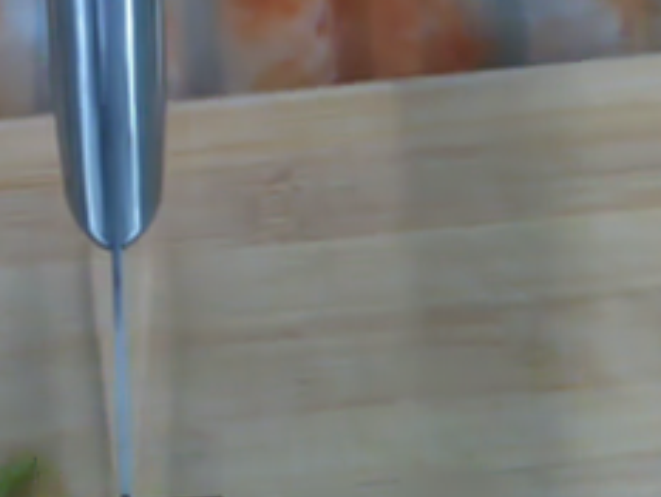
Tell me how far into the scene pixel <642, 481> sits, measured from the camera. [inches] 12.5
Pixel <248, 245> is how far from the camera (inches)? 12.4
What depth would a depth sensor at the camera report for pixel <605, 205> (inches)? 12.8
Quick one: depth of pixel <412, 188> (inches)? 12.7
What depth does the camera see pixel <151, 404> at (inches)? 12.1
